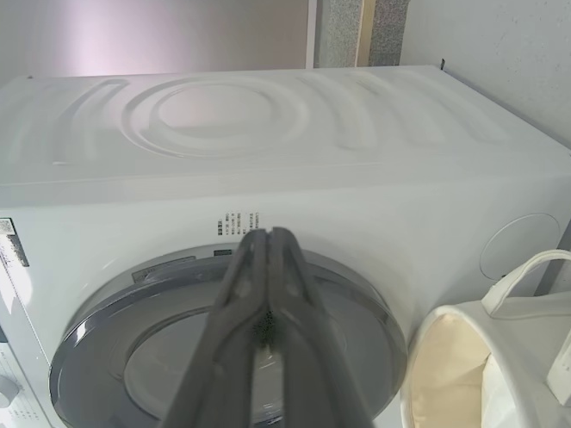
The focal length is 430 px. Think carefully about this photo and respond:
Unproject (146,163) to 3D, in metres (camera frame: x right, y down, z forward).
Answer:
(-0.164, -0.060, 0.491)

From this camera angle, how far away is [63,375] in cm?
51.0

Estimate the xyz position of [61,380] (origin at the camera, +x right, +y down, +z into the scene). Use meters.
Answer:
(-0.270, 0.199, 0.514)

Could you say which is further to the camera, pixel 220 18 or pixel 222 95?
pixel 220 18

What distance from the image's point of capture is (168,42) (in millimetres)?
1195

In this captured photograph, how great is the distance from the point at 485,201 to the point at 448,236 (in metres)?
0.059

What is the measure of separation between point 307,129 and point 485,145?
22.9 cm

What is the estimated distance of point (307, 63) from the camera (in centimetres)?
126.2

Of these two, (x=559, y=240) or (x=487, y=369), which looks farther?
(x=487, y=369)

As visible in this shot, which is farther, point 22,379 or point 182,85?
point 182,85

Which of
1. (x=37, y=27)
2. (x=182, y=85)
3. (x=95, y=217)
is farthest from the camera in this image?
(x=37, y=27)

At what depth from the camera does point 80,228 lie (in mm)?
441

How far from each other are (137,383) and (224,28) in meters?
0.986

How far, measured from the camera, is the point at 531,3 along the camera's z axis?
1.947 feet

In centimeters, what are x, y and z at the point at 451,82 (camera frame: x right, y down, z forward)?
(29.1, -23.2, 73.7)

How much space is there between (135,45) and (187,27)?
16.0 centimetres

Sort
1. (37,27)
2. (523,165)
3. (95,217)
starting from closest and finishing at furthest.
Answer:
(95,217)
(523,165)
(37,27)

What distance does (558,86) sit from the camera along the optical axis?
568mm

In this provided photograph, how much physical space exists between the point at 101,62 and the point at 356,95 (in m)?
0.876

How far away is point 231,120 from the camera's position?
1.934ft

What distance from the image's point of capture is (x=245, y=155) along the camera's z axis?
20.05 inches

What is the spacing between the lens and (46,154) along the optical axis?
0.506 metres

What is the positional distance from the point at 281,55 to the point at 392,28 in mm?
400
